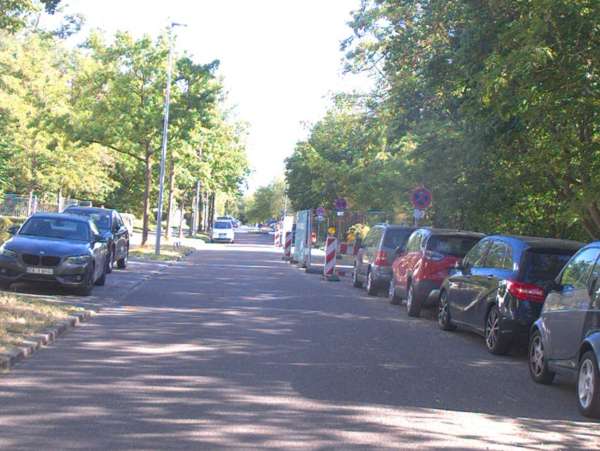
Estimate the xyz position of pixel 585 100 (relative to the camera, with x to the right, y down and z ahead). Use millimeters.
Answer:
(4992, -2081, 16428)

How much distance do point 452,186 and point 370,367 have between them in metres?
16.9

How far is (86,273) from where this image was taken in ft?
56.7

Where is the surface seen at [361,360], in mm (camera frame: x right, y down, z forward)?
(708, 1472, 10742)

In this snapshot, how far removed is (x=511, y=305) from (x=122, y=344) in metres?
4.94

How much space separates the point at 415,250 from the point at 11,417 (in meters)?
11.6

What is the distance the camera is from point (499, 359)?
11.8 m

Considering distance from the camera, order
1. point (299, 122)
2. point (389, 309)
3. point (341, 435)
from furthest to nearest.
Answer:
1. point (299, 122)
2. point (389, 309)
3. point (341, 435)

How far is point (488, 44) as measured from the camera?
18.0m

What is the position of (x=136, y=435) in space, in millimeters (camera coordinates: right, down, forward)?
(-1182, 1443, 6763)

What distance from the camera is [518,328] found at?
471 inches

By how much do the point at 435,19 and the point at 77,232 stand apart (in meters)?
9.93

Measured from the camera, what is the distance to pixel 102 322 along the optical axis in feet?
46.0

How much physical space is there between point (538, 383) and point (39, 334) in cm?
596

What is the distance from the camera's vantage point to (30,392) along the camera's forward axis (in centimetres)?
829

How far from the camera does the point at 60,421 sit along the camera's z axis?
712cm

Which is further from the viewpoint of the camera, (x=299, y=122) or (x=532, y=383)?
(x=299, y=122)

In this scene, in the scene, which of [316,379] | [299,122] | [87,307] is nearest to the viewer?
[316,379]

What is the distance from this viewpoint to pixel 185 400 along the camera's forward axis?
814 centimetres

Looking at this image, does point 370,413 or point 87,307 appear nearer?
point 370,413

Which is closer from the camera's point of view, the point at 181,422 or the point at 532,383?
the point at 181,422

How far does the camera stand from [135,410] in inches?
299

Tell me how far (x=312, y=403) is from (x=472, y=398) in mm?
1605
